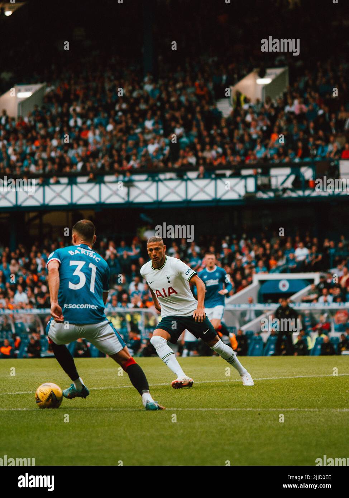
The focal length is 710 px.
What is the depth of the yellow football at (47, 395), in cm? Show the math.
Endpoints: (34, 395), (62, 395)
True span ~ 31.8 cm
Span in the image = 62 - 34 = 28 px
Distance from the camera = focal length * true span / span in the image = 710 * 31.8 / 28 = 806.4 cm
